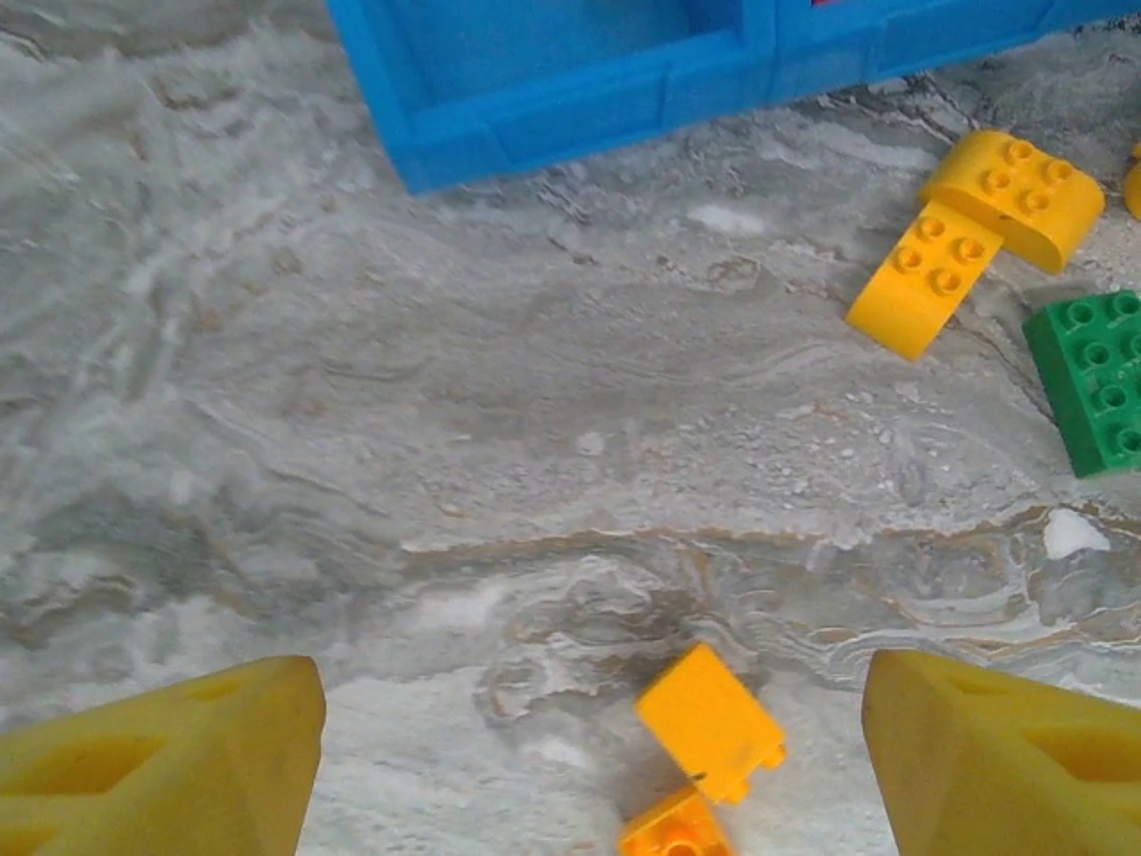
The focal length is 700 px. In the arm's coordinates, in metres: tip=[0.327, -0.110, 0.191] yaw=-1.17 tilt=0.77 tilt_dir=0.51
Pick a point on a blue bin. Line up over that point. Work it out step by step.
Blue bin: pixel (592, 81)
Spot straight below the gripper: (639, 669)
Error right in the image ≈ -0.010 m
Error up in the image ≈ 0.210 m
Image right, in the arm's axes = (cos(yaw), sin(yaw)) = (cos(-1.17), sin(-1.17)) = (0.390, -0.921)
Image up, in the arm's axes = (-sin(yaw), cos(yaw)) = (0.921, 0.390)
Move = error right × image right + error up × image up = -0.010 × (0.390, -0.921) + 0.210 × (0.921, 0.390) = (0.190, 0.091) m
New position = tip + move = (0.327, -0.110) + (0.190, 0.091) = (0.517, -0.019) m
Distance to move = √(0.190² + 0.091²) = 0.211 m
Lined up before moving (within 0.02 m)? 0.211 ≥ 0.02, so no
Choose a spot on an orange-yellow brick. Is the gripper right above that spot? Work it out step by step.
Orange-yellow brick: pixel (924, 277)
Spot straight below the gripper: (639, 669)
Error right in the image ≈ 0.112 m
Error up in the image ≈ 0.141 m
Image right, in the arm's axes = (cos(yaw), sin(yaw)) = (cos(-1.17), sin(-1.17)) = (0.390, -0.921)
Image up, in the arm's axes = (-sin(yaw), cos(yaw)) = (0.921, 0.390)
Move = error right × image right + error up × image up = 0.112 × (0.390, -0.921) + 0.141 × (0.921, 0.390) = (0.174, -0.048) m
New position = tip + move = (0.327, -0.110) + (0.174, -0.048) = (0.501, -0.158) m
Distance to move = √(0.174² + (-0.048)²) = 0.180 m
Lined up (within 0.02 m)? 0.180 ≥ 0.02, so no
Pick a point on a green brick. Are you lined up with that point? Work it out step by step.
Green brick: pixel (1083, 339)
Spot straight below the gripper: (639, 669)
Error right in the image ≈ 0.165 m
Error up in the image ≈ 0.113 m
Image right, in the arm's axes = (cos(yaw), sin(yaw)) = (cos(-1.17), sin(-1.17)) = (0.390, -0.921)
Image up, in the arm's axes = (-sin(yaw), cos(yaw)) = (0.921, 0.390)
Move = error right × image right + error up × image up = 0.165 × (0.390, -0.921) + 0.113 × (0.921, 0.390) = (0.168, -0.108) m
New position = tip + move = (0.327, -0.110) + (0.168, -0.108) = (0.495, -0.218) m
Distance to move = √(0.168² + (-0.108)²) = 0.200 m
Lined up (within 0.02 m)? 0.200 ≥ 0.02, so no
